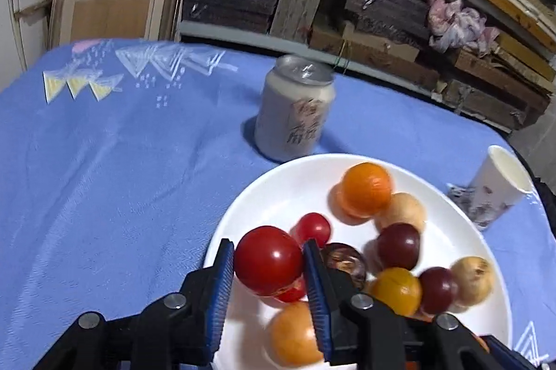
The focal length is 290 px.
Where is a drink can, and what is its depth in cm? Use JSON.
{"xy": [295, 113], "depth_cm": 23.8}
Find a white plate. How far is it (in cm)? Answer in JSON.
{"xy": [271, 191], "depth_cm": 20.9}
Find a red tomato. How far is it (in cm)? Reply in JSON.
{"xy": [268, 259], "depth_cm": 11.0}
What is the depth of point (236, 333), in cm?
14.7
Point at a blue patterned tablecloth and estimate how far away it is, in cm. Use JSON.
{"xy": [84, 174], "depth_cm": 21.9}
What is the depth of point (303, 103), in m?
0.23
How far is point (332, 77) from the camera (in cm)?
23.9
